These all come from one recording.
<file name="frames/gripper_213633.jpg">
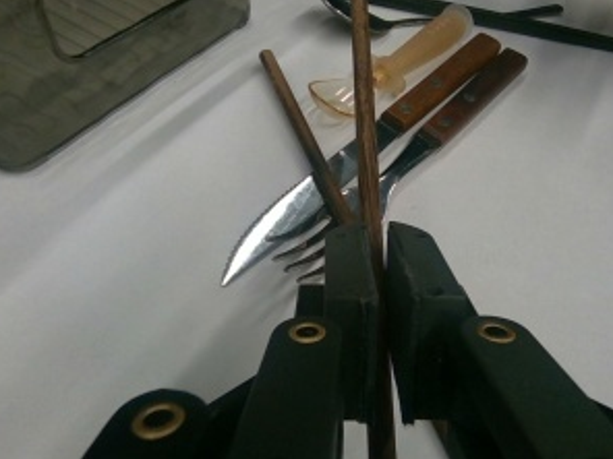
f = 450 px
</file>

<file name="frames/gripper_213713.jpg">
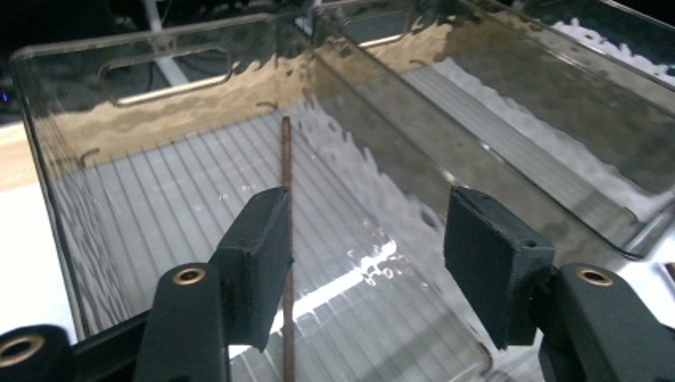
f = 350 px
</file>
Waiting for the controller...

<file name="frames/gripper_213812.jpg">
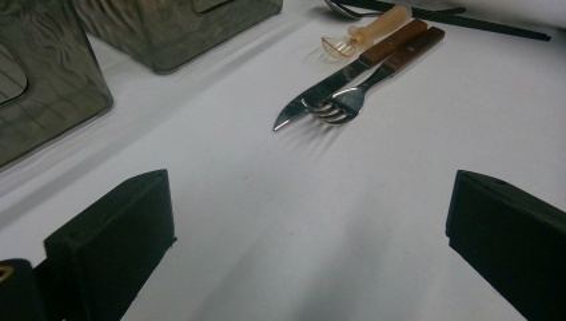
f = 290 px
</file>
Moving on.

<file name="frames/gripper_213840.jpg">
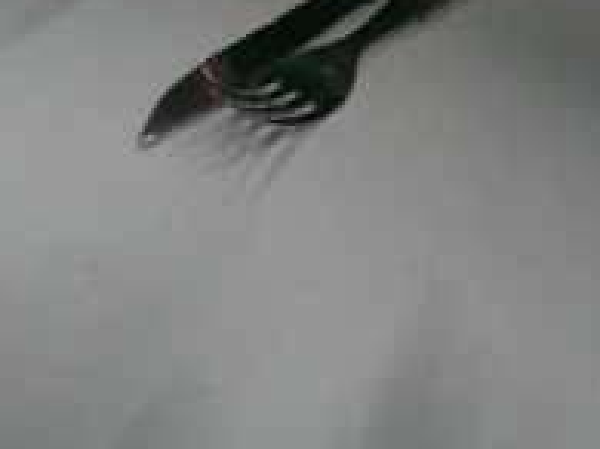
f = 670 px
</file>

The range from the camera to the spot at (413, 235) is 0.176 meters.
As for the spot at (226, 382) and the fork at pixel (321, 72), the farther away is the fork at pixel (321, 72).
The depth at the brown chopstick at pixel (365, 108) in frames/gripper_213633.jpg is 0.125 meters.
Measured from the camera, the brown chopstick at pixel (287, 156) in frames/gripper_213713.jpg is 0.259 meters away.
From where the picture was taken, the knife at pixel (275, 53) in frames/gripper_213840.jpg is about 0.207 meters away.
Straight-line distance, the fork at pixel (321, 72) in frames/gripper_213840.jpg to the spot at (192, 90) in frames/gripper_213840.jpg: 0.041 meters.
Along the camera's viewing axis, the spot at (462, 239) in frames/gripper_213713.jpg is 0.092 meters out.
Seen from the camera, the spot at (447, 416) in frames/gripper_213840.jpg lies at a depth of 0.145 meters.
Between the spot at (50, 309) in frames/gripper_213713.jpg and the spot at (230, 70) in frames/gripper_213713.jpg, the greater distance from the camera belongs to the spot at (230, 70) in frames/gripper_213713.jpg.
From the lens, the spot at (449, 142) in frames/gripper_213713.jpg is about 0.202 meters away.
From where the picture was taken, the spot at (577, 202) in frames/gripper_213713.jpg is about 0.275 meters away.
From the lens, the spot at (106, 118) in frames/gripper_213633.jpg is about 0.198 meters away.
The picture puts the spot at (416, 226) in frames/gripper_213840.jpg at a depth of 0.178 meters.
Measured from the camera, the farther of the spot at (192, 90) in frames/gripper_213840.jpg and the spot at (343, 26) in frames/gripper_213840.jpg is the spot at (343, 26) in frames/gripper_213840.jpg.
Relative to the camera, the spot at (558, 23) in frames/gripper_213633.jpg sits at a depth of 0.287 meters.
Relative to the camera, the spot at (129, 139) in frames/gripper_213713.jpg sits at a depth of 0.248 meters.
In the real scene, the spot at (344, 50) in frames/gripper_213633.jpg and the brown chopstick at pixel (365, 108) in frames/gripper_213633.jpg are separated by 0.135 meters, point to point.
